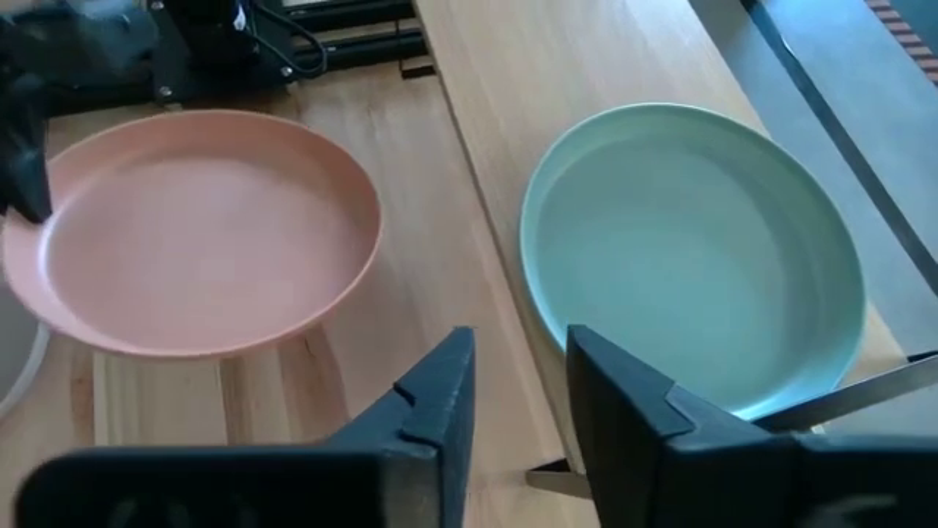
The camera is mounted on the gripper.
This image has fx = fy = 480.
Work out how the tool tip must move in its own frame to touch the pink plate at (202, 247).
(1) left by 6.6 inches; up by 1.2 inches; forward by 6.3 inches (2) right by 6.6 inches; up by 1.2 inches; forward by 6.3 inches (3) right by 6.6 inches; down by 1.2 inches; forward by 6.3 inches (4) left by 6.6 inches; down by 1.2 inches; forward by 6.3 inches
4

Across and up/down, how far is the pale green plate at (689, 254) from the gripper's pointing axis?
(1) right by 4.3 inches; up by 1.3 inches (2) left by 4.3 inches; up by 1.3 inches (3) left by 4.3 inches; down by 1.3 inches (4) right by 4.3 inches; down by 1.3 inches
4

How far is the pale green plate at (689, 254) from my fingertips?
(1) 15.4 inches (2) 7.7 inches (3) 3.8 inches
2

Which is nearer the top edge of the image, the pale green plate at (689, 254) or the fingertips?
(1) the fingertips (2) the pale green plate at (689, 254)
2

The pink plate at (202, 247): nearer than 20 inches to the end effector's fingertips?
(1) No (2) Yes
2

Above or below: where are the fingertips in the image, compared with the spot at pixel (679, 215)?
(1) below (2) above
1

